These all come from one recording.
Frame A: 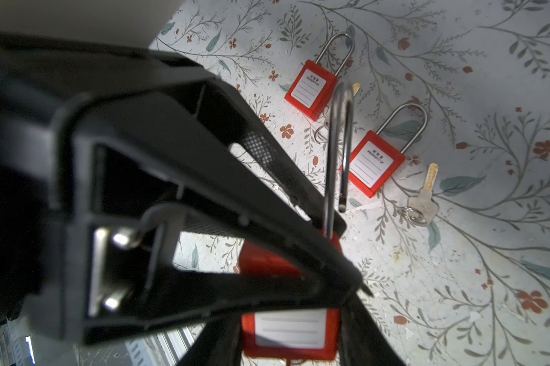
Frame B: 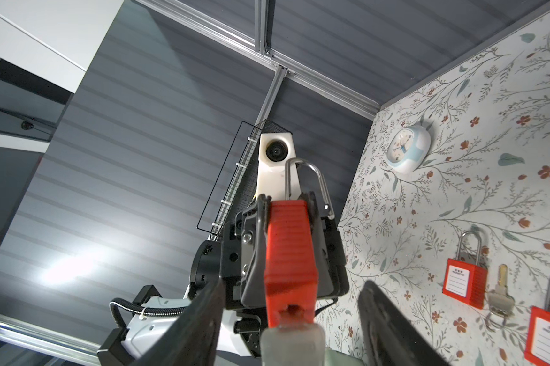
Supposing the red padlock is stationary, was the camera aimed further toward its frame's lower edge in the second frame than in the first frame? no
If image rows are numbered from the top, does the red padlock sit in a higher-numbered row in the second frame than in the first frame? yes
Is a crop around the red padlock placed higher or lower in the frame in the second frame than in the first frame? lower
